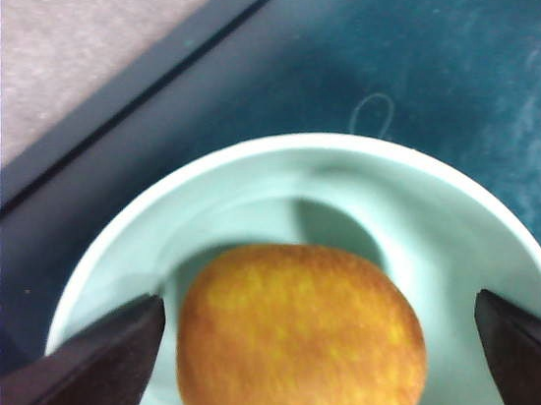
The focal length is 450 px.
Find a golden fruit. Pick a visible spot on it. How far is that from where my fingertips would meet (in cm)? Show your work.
Where the fingertips would meet: at (325, 305), depth: about 12.3 cm
Golden fruit: at (300, 339), depth: about 10.8 cm
Ahead = object depth - fingertip depth = 10.8 - 12.3 = -1.5 cm
Right of the fingertips: about -0.6 cm
Down from the fingertips: about 0.5 cm
Total distance = sqrt(ahead^2 + right^2 + down^2) = sqrt((-1.5)^2 + (-0.6)^2 + 0.5^2) = 1.7 cm
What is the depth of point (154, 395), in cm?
13.1
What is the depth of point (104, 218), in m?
0.153
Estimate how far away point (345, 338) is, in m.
0.108
